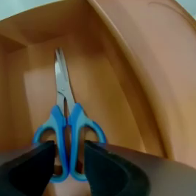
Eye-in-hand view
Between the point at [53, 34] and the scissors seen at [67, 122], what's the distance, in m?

Somewhere around 0.116 metres.

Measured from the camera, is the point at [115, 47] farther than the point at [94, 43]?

no

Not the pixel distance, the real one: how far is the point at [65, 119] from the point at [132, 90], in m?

The distance is about 0.074 metres.

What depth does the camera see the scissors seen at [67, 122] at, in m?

It's 0.109 metres away.

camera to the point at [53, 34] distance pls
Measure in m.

0.126 metres.

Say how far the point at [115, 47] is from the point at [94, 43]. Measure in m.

I'd say 0.047 metres.

